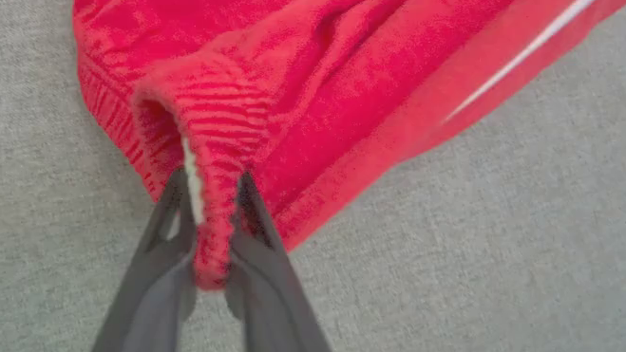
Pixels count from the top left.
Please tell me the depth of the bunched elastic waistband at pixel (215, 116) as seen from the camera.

The camera is separated from the bunched elastic waistband at pixel (215, 116) by 9.8 centimetres.

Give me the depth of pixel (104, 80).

From where the picture was taken, pixel (104, 80) is about 14.5 centimetres away.

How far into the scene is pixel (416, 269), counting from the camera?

The photo places pixel (416, 269) at a depth of 20.3 centimetres.

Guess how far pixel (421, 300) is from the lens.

The distance between the lens and pixel (421, 300) is 20.3 centimetres.

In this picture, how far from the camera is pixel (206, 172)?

As far as I can tell, pixel (206, 172) is 9.3 centimetres from the camera.

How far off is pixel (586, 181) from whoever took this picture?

The distance from the camera to pixel (586, 181) is 25.3 centimetres.

